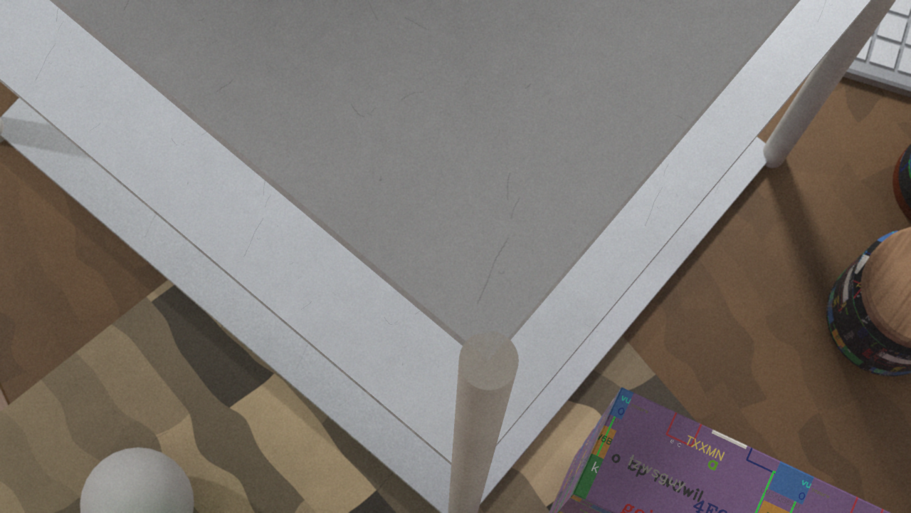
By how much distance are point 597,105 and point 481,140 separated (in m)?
0.033

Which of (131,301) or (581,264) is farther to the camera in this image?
(131,301)

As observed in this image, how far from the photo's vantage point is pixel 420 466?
105.9 cm

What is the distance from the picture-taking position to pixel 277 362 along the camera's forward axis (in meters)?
1.072

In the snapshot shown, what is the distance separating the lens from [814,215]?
110.9 centimetres

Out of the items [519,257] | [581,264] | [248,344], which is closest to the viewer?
[519,257]

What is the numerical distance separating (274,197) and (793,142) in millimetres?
405

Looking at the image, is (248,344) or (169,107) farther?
(248,344)

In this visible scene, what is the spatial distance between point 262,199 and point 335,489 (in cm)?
33.1

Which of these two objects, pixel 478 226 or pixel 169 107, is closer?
pixel 478 226

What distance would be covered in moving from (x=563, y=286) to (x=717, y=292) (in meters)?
0.344

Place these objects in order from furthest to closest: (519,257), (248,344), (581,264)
(248,344)
(581,264)
(519,257)

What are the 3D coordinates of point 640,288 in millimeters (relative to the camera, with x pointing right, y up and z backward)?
(116, -20, -1085)

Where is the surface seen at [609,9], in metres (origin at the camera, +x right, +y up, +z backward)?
(0.043, 0.069, -0.481)

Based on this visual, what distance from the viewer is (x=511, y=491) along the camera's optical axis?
106.7 centimetres

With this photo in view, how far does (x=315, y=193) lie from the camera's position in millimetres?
468

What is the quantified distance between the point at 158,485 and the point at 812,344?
414 mm

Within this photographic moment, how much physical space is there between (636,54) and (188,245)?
25.60 inches

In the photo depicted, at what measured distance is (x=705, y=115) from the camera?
79.3cm

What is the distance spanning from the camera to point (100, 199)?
3.592 feet

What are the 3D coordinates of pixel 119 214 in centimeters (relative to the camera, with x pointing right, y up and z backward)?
(-21.3, 2.7, -109.3)

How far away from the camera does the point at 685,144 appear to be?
31.09 inches

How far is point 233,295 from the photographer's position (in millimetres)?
1082
